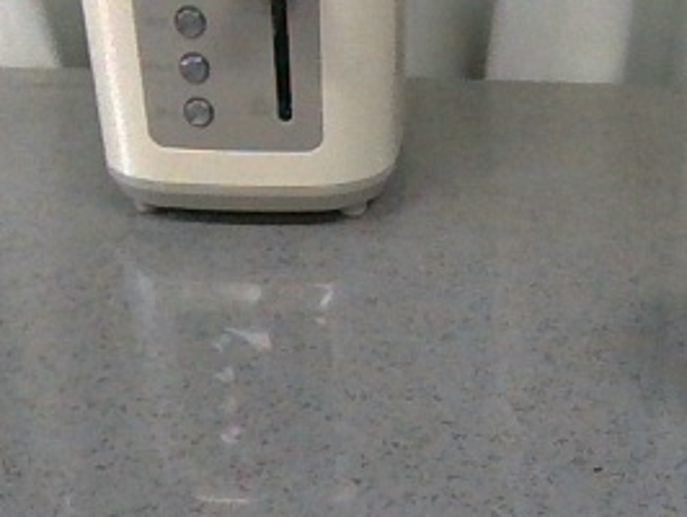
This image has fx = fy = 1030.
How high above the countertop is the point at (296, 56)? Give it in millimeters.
It's 91 mm up.
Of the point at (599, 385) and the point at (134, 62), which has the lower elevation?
The point at (599, 385) is lower.
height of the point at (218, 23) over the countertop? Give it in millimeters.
Its height is 104 mm.
